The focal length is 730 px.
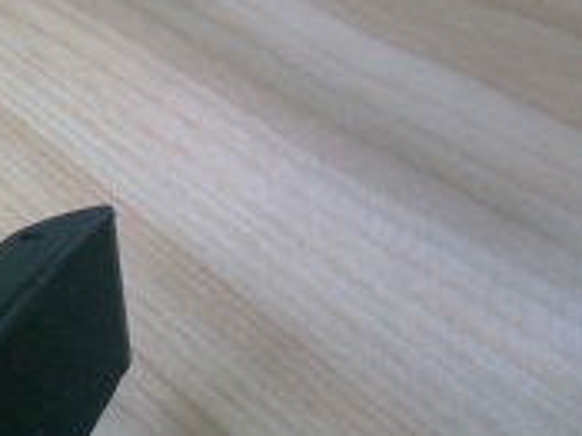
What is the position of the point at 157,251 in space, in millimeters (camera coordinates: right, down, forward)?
(-28, 7, 159)

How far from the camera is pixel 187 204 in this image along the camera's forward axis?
0.162 m

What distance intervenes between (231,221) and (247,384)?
1.37 inches

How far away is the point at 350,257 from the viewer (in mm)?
152

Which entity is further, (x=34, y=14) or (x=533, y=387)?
(x=34, y=14)

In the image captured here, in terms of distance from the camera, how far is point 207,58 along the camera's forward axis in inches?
7.01

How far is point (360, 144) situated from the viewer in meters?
0.163

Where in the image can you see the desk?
(171, 34)

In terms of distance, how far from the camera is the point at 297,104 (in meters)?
0.169

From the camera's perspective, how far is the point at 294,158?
164 mm

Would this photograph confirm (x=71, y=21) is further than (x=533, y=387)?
Yes

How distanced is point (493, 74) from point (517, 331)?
0.063 metres

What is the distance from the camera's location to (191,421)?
14.3 cm

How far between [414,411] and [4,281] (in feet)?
0.282

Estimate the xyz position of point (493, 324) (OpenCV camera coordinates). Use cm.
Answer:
(4.1, 2.1, 14.3)

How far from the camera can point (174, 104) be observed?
0.173m

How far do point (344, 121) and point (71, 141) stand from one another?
0.063 m
